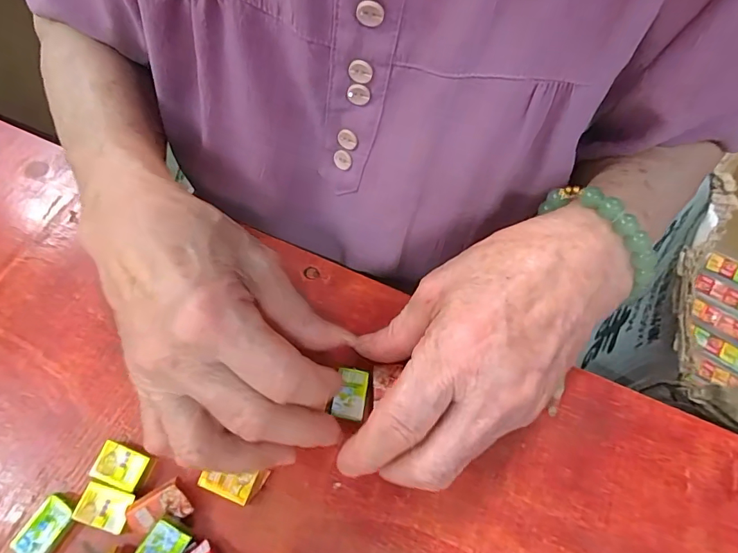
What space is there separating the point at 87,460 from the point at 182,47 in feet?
0.737

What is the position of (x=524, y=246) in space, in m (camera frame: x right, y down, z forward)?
(0.066, -0.013, 0.182)

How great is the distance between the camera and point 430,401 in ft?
0.528

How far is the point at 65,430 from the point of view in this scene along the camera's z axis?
219 millimetres

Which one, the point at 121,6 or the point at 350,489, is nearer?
the point at 350,489

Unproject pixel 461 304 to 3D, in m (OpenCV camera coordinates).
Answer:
(0.036, 0.011, 0.169)

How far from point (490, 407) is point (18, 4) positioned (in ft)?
2.525

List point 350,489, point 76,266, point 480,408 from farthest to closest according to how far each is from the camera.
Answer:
point 76,266
point 350,489
point 480,408

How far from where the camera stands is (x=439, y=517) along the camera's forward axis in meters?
0.199

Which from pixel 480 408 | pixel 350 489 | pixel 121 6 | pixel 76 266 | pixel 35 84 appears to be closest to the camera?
pixel 480 408

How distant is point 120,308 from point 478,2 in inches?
7.92

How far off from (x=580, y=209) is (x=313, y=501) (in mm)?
186

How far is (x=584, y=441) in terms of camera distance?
0.214m

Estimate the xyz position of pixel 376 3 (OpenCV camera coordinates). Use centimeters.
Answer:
(0.3, -12.1, 18.2)

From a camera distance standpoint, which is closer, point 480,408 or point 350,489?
point 480,408

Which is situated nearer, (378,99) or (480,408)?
(480,408)

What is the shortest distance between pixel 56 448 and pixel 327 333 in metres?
0.156

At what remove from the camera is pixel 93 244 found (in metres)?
0.182

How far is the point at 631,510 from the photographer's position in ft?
0.658

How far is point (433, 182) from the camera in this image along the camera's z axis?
0.792 ft

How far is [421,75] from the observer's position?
0.208 m

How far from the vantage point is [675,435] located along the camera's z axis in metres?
0.216

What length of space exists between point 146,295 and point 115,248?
3.3 cm
